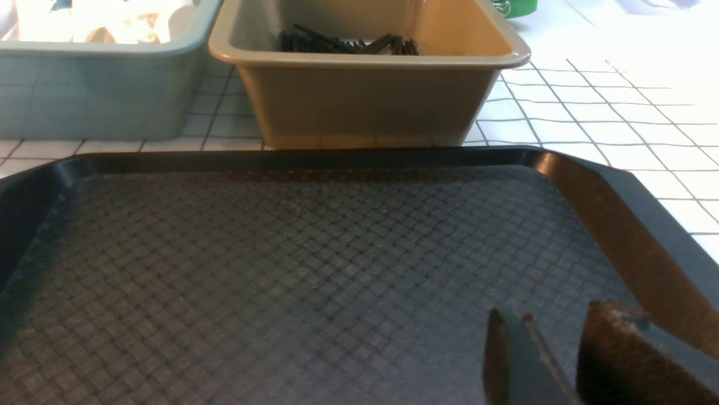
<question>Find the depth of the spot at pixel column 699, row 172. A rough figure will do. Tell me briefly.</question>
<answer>Roughly 447 mm from the viewpoint.</answer>
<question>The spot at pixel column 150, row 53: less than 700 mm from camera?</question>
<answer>yes</answer>
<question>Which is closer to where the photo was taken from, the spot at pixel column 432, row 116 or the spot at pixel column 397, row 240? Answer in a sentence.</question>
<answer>The closer one is the spot at pixel column 397, row 240.</answer>
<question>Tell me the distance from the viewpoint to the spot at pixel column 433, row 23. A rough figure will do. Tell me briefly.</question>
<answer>Close to 589 mm.</answer>
